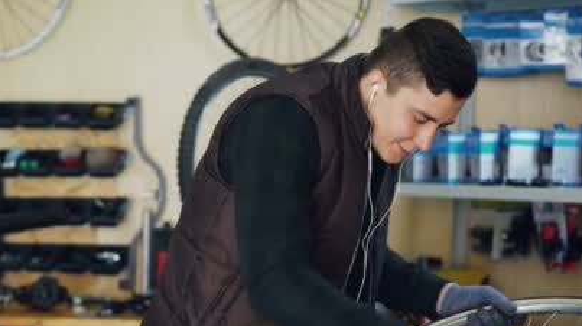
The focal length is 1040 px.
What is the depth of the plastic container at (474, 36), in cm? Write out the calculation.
Opposite edges: (479, 12), (479, 69)
Actual span: about 18.5 cm
Span in pixels = 69 - 12 = 57 px
Distance = focal length * actual span / span in pixels = 1040 * 18.5 / 57 = 337.5 cm
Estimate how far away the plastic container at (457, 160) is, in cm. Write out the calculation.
Opposite edges: (456, 132), (456, 182)
Actual span: about 15.9 cm
Span in pixels = 182 - 132 = 50 px
Distance = focal length * actual span / span in pixels = 1040 * 15.9 / 50 = 330.7 cm
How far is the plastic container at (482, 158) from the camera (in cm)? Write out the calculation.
Opposite edges: (484, 129), (484, 183)
Actual span: about 16.3 cm
Span in pixels = 183 - 129 = 54 px
Distance = focal length * actual span / span in pixels = 1040 * 16.3 / 54 = 313.9 cm
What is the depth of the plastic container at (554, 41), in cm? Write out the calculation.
Opposite edges: (555, 10), (556, 67)
Actual span: about 18.1 cm
Span in pixels = sqrt((556 - 555)^2 + (67 - 10)^2) = 57 px
Distance = focal length * actual span / span in pixels = 1040 * 18.1 / 57 = 330.2 cm
